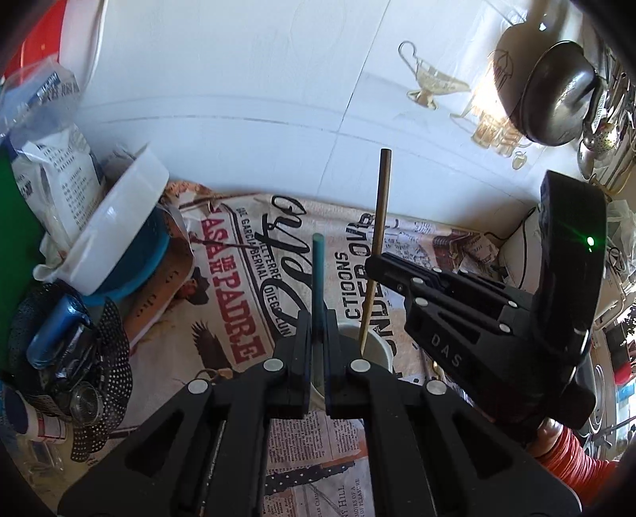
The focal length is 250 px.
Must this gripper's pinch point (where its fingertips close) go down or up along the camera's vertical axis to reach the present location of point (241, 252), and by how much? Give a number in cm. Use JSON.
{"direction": "up", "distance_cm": 4.1}

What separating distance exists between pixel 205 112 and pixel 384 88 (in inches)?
8.87

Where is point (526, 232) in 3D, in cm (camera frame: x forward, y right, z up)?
(42.1, 49.2, 5.6)

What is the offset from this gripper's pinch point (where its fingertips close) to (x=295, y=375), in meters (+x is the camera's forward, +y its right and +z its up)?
(-0.056, -0.008, -0.005)

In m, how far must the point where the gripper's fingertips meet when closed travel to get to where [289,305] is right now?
0.195

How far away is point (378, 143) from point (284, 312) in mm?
268

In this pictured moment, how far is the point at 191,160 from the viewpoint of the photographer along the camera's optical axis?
28.9cm

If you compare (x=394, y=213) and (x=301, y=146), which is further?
(x=394, y=213)

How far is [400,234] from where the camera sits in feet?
1.533

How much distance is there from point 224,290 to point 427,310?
0.865ft

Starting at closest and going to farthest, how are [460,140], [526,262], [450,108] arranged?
[450,108], [460,140], [526,262]

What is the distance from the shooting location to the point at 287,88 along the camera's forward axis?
0.783ft

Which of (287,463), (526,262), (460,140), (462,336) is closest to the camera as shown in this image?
(462,336)

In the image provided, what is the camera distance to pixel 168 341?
24.0 cm

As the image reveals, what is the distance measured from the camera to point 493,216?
0.475m

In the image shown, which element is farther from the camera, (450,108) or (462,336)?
(450,108)

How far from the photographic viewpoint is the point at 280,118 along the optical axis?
0.886 ft

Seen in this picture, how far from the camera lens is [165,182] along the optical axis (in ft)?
0.690

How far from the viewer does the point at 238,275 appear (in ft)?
1.057

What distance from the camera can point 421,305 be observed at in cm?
11.4

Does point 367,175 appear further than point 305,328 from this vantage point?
Yes

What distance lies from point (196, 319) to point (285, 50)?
334 mm

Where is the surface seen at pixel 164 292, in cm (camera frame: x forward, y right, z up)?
(24.8, -18.4, -4.3)

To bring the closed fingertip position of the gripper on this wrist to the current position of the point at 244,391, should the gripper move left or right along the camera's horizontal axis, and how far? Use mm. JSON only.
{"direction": "left", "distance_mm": 23}

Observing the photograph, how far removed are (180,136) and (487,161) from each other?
19.77 inches

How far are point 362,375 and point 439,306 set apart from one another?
0.233 feet

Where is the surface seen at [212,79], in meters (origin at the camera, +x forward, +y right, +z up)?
(0.209, -0.123, 0.205)
